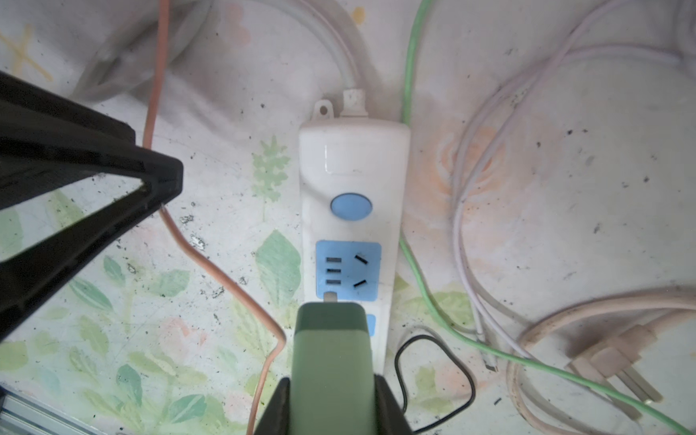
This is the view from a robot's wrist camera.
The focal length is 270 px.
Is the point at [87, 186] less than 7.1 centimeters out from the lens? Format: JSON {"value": false}
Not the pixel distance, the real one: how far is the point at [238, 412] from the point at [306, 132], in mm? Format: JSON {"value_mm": 233}
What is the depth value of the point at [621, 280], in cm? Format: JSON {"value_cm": 17.4}
